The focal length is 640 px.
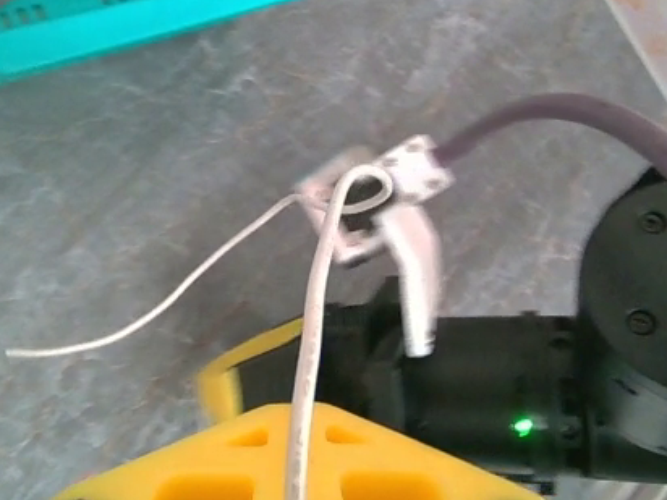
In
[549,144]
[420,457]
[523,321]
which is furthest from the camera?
[549,144]

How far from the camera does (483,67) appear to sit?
462 millimetres

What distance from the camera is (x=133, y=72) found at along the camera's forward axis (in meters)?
0.336

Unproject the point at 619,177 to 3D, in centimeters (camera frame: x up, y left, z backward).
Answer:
(5.7, -22.1, -50.5)

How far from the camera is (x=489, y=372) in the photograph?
8.97 inches

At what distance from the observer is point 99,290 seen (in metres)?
0.307

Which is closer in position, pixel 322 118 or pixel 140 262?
pixel 140 262

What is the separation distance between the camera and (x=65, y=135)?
1.026 ft

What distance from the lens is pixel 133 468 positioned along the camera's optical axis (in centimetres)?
7.2

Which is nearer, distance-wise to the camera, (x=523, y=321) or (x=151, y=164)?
(x=523, y=321)

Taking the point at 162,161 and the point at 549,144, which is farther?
the point at 549,144

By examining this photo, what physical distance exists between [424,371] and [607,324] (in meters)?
0.085

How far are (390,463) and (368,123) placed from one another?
0.345m

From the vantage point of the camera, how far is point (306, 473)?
0.072 m

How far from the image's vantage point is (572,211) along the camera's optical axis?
0.473 metres

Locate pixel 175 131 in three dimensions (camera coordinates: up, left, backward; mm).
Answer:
(65, 87, -342)

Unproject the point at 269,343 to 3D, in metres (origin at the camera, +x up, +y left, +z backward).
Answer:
(-0.039, 0.027, -0.270)

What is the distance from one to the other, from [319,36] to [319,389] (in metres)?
0.247

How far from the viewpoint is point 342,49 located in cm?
40.6

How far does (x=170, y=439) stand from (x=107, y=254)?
0.313 ft

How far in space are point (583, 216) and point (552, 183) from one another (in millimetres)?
34

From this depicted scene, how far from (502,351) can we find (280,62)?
0.232 meters

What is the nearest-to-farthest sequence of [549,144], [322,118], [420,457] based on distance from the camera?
1. [420,457]
2. [322,118]
3. [549,144]
